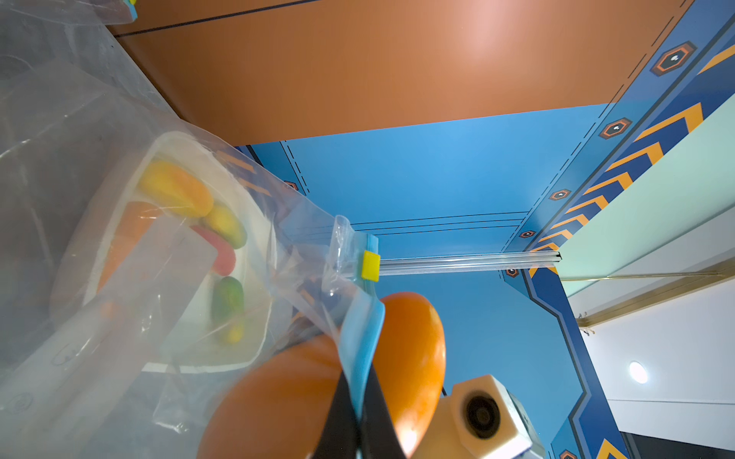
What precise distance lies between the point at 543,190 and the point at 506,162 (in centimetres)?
16.2

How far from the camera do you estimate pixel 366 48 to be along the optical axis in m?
0.377

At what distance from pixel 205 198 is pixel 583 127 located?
0.650 metres

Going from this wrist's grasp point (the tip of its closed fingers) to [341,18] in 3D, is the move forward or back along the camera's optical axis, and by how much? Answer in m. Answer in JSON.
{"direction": "forward", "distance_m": 0.251}

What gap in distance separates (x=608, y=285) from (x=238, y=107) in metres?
2.246

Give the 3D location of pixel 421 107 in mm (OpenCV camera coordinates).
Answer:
(109, -195, 453)

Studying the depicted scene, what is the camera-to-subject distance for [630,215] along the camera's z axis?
33.96 inches

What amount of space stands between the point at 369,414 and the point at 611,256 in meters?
1.526

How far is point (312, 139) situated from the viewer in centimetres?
51.9

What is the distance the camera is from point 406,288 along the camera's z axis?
0.957m

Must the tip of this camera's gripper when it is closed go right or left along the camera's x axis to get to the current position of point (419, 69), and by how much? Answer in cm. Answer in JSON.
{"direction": "right", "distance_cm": 9.3}

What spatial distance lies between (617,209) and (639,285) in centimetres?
126.7

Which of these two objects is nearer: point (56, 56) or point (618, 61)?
point (56, 56)

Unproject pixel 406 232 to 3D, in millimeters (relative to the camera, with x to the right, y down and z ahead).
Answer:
(147, 20, 812)

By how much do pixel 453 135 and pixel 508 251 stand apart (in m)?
0.582

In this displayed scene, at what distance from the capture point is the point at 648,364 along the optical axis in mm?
1723

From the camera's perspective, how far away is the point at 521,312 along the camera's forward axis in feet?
2.812

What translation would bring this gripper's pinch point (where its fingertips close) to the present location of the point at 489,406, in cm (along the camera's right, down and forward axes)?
(8.0, 5.5, 6.4)

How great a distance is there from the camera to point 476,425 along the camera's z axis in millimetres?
158

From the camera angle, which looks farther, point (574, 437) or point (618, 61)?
point (574, 437)

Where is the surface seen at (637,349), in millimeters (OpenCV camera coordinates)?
(1938, 808, 1790)

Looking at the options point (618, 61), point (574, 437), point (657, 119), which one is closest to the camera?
point (618, 61)

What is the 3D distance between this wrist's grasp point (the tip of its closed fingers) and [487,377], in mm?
118

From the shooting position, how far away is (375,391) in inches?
2.95

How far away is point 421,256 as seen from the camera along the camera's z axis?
37.40 inches

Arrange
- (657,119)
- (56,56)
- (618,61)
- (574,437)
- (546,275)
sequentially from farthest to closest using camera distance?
(546,275)
(574,437)
(657,119)
(618,61)
(56,56)

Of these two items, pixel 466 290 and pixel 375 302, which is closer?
pixel 375 302
